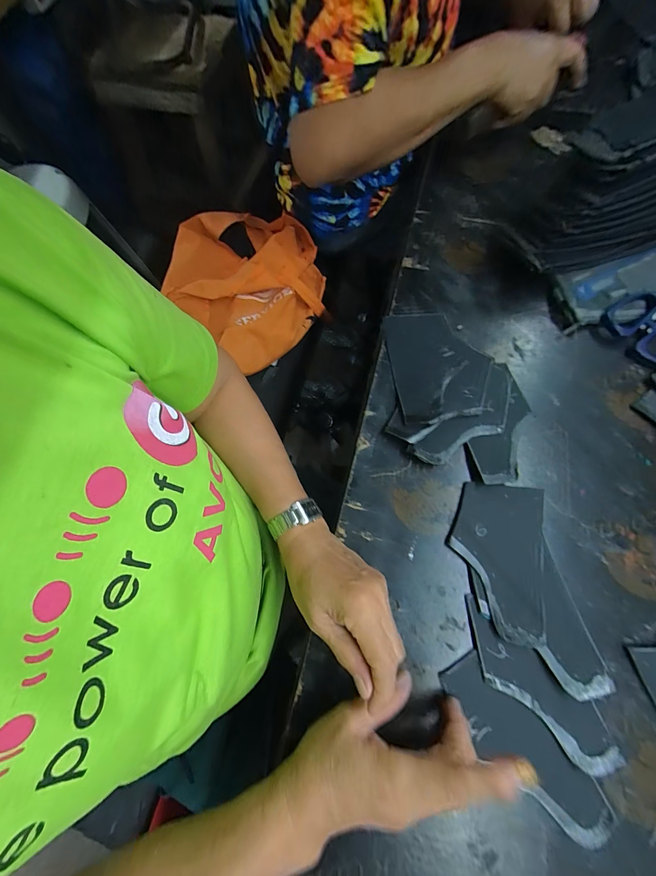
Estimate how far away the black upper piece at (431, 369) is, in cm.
37.8
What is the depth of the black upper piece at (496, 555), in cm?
31.2
